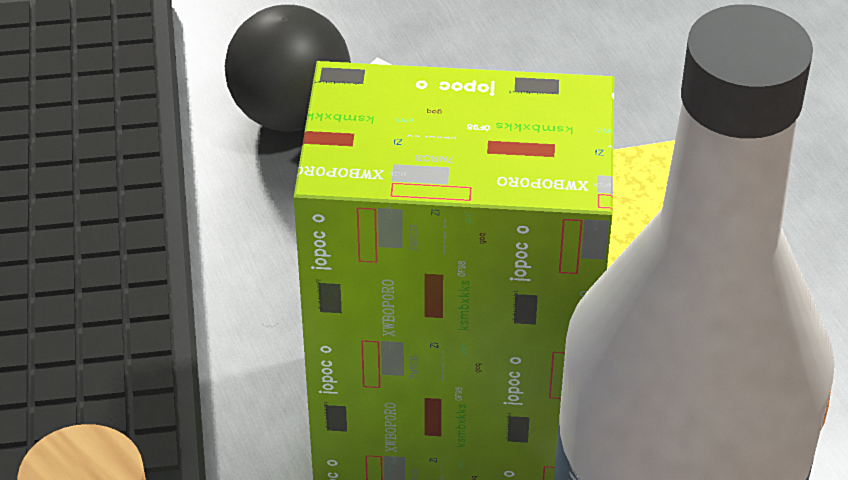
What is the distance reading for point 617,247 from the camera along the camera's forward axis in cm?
79.3

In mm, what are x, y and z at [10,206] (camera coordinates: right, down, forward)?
(-176, -14, 821)

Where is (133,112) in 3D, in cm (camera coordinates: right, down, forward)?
(-13.0, -5.7, 86.1)

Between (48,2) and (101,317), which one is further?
(48,2)

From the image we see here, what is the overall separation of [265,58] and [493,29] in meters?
0.14

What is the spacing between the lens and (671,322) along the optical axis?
0.51m

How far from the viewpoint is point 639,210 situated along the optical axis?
80.8 centimetres

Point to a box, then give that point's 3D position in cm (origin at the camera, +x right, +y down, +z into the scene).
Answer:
[446, 264], at (0.8, 0.8, 64.5)

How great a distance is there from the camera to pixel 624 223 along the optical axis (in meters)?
0.80

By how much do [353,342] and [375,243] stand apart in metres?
0.05

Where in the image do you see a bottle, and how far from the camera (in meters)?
(708, 289), 0.502 meters

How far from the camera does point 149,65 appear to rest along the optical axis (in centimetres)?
88.2

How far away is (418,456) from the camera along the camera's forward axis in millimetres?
725

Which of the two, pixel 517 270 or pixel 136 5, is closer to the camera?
pixel 517 270

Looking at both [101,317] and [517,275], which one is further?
[101,317]

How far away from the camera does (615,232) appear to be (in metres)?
0.80

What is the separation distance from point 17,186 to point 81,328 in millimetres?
86

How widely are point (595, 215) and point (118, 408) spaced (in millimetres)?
226

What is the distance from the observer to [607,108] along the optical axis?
2.150 feet
